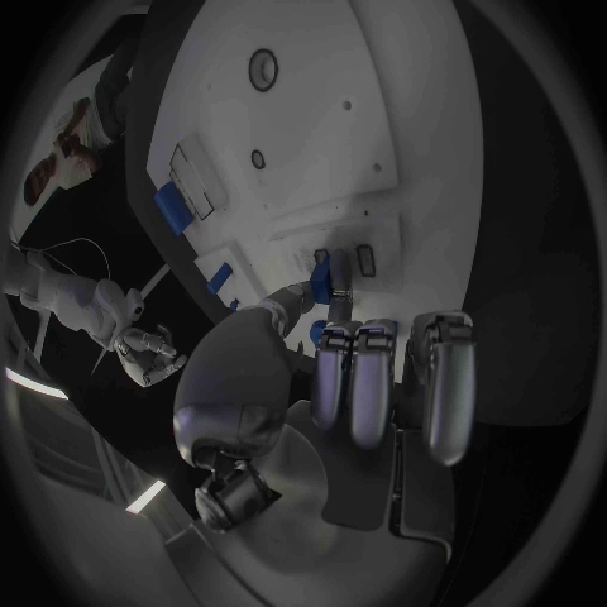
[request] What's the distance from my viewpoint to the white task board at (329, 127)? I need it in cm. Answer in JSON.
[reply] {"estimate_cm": 7.6}
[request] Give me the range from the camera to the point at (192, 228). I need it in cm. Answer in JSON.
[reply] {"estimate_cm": 23.8}
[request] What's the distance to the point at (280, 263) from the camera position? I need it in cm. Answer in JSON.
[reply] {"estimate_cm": 18.9}
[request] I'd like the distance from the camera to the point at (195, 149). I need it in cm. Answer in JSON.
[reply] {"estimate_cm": 12.2}
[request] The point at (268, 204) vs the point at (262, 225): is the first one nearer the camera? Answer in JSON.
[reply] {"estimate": true}
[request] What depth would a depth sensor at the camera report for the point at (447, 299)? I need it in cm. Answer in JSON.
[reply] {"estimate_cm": 11.0}
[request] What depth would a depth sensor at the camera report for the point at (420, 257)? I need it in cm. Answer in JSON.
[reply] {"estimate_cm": 10.4}
